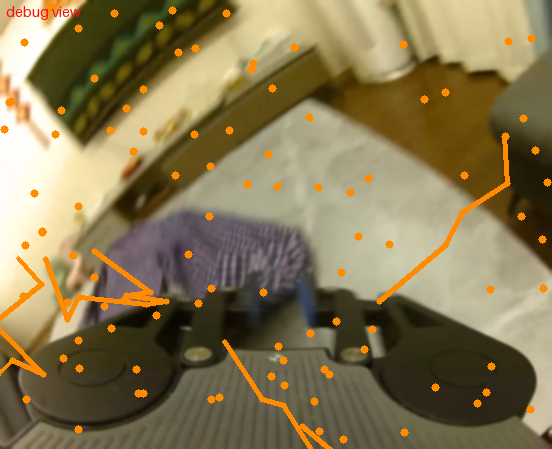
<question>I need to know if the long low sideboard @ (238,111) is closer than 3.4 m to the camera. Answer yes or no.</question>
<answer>Yes.</answer>
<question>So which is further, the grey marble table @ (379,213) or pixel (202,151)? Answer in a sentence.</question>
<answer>Between the grey marble table @ (379,213) and pixel (202,151), the one lying at greater depth is pixel (202,151).</answer>
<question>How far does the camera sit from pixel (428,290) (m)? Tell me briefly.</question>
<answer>The depth of pixel (428,290) is 0.17 m.</answer>
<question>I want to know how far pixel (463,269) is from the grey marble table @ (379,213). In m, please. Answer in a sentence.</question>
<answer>In the real scene, pixel (463,269) and the grey marble table @ (379,213) are separated by 0.10 m, point to point.</answer>
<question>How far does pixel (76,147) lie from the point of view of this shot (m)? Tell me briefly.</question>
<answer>The picture puts pixel (76,147) at a depth of 1.51 m.</answer>
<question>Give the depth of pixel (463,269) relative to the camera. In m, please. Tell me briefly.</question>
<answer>In camera coordinates, pixel (463,269) has a depth of 0.16 m.</answer>
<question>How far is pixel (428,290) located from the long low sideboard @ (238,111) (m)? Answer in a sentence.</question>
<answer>From pixel (428,290) to the long low sideboard @ (238,111) it is 1.47 m.</answer>
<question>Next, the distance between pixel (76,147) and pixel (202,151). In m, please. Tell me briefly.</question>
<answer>The estimated distance from pixel (202,151) to pixel (76,147) is 1.07 m.</answer>
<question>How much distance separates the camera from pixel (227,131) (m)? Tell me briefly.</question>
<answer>The camera sees pixel (227,131) at a depth of 1.47 m.</answer>
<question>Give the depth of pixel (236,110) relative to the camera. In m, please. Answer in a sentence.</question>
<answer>In this image, the depth of pixel (236,110) is roughly 1.41 m.</answer>
